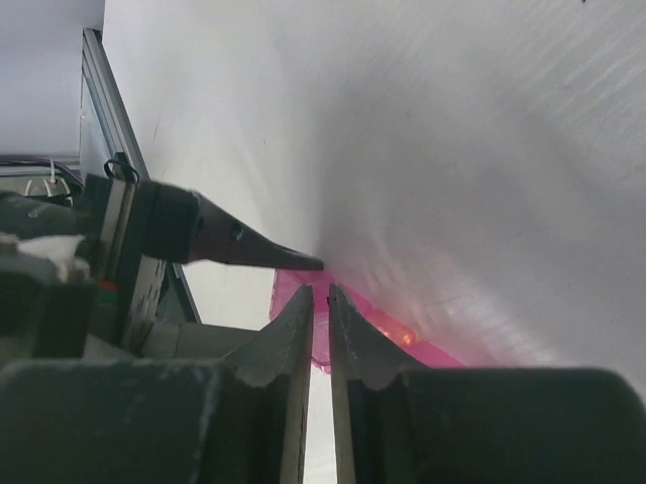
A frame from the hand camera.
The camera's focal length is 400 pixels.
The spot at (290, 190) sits 23.4 cm from the camera.
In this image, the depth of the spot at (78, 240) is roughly 10.8 cm.
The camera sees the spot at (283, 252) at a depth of 18.4 cm.
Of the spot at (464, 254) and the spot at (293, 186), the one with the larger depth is the spot at (293, 186).
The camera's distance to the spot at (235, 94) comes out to 26.6 cm.
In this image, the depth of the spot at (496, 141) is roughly 13.5 cm.
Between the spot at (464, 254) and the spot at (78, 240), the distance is 13.0 cm.
